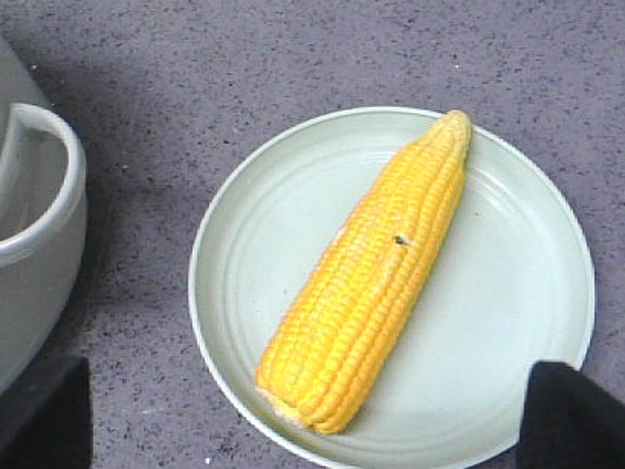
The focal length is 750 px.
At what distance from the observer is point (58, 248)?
0.348m

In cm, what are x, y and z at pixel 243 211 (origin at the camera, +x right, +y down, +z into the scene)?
(-3.6, -1.2, 39.8)

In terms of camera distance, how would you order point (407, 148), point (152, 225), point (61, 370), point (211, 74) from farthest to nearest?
point (211, 74) → point (152, 225) → point (407, 148) → point (61, 370)

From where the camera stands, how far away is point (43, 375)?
108mm

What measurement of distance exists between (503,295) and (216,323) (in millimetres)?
142

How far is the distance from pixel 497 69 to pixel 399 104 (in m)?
0.064

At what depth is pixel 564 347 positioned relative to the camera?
0.352 metres

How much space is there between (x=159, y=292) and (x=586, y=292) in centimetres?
21.3

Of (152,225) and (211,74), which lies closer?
(152,225)

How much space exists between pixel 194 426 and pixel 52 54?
0.851 feet

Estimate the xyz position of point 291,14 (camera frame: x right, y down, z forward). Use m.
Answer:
(-0.014, -0.142, 0.489)

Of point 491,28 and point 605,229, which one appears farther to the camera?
point 491,28

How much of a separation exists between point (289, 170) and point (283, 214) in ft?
0.080

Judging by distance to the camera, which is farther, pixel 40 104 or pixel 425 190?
pixel 425 190

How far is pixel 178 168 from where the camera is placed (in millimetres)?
438

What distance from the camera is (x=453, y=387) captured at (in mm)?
360

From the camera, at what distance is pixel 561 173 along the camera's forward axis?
0.423m

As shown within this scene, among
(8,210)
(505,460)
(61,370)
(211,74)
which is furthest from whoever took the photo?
(211,74)

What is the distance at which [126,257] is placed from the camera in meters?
0.413

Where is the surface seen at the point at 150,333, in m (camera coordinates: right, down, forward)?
(-0.083, 0.051, 0.391)

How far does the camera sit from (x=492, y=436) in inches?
13.46

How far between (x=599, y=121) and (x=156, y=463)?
11.96 inches

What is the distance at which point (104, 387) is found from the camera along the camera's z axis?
0.380 m
